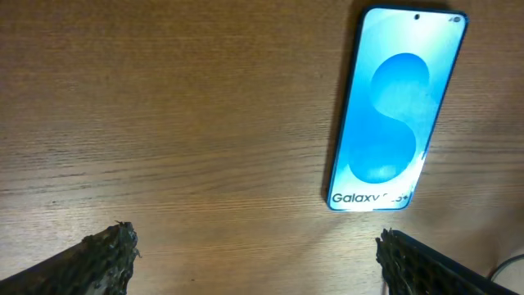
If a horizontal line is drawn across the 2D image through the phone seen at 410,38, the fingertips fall below it.
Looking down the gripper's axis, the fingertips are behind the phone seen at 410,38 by 12.2 cm.
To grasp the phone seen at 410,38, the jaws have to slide right.
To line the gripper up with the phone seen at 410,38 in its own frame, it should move 10.1 cm right and 6.0 cm up.
